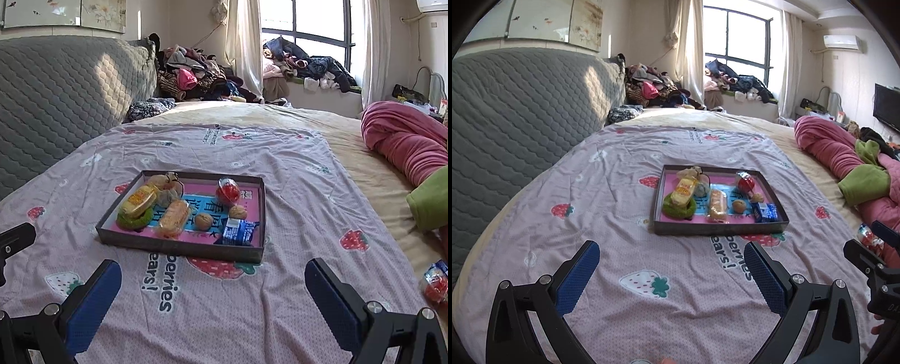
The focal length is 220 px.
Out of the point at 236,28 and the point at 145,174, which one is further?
the point at 236,28

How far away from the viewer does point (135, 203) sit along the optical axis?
403 millimetres

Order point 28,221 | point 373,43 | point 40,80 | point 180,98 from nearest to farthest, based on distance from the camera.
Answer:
point 28,221 < point 40,80 < point 180,98 < point 373,43

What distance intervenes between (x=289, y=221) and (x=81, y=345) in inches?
16.24

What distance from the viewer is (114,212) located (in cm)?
42.1

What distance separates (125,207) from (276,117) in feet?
3.593

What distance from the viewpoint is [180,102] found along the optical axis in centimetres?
171.7

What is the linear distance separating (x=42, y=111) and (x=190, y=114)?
0.829 meters

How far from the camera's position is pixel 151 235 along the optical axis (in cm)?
38.5

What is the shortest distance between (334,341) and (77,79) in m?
1.266

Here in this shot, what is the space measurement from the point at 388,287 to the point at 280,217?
0.254 m

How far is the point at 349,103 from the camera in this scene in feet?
8.186

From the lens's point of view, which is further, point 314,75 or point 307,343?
point 314,75

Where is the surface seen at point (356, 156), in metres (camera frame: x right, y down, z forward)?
(0.509, -0.105, 0.746)

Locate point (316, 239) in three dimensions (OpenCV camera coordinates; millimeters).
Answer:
(168, 102, 368)

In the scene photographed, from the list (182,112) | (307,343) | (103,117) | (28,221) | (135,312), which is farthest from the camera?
(182,112)

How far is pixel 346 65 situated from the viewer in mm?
2793

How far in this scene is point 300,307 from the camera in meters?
0.250

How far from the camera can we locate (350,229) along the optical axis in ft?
1.273

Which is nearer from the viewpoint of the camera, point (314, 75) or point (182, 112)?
point (182, 112)

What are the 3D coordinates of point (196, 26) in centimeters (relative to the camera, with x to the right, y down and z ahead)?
(-30.8, -192.9, 223.8)

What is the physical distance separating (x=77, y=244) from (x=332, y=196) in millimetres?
569

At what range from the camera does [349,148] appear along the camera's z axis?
83.6 cm
